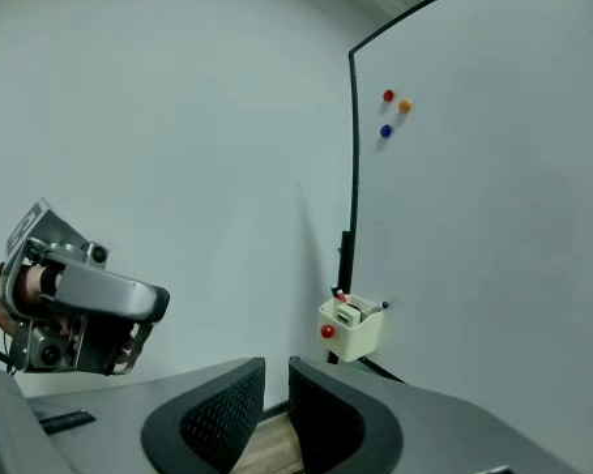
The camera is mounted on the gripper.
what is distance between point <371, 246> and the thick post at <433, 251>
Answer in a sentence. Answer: I can't answer that: there isn't a thick post in the photo.
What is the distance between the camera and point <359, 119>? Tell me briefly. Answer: Roughly 19.1 inches from the viewpoint.
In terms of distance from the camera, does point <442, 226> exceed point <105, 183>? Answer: no
